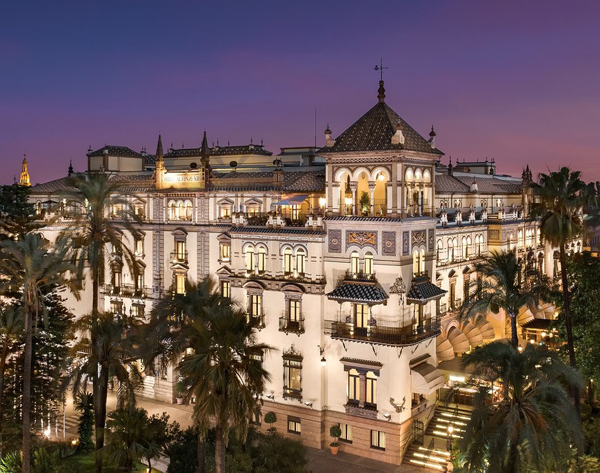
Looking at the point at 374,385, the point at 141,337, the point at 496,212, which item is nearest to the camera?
the point at 141,337

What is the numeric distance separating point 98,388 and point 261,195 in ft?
71.5

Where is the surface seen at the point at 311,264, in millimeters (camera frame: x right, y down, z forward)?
(749, 1839, 40656)

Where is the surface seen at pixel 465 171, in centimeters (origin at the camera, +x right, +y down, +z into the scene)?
(2080, -821, 7775)

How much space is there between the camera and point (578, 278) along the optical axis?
35.2 meters

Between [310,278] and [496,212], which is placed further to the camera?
[496,212]

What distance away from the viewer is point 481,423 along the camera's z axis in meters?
23.0

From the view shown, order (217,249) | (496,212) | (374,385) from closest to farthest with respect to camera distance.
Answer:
(374,385) → (217,249) → (496,212)

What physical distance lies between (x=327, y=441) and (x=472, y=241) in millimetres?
21552

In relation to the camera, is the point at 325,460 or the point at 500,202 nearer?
the point at 325,460

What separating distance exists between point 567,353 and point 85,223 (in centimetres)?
2970

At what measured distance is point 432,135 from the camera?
164 ft

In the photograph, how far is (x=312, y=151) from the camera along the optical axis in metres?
61.4

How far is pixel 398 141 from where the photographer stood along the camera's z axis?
125ft

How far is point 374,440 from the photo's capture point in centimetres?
3862

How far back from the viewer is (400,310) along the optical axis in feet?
124

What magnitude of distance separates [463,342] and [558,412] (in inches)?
908

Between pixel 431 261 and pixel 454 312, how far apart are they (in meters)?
8.92

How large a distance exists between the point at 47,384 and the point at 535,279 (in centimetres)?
4279

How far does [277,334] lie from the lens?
41750 millimetres

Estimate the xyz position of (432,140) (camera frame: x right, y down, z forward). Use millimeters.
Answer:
(10662, -7727, 49594)

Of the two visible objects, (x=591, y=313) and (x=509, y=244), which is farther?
(x=509, y=244)

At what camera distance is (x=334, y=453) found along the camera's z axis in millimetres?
38906
